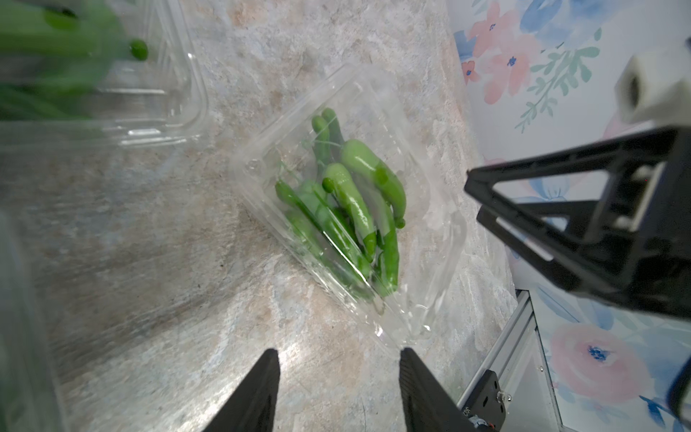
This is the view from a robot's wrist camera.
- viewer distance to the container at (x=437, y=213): 31.4 centimetres
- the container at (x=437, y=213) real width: 26.5 centimetres
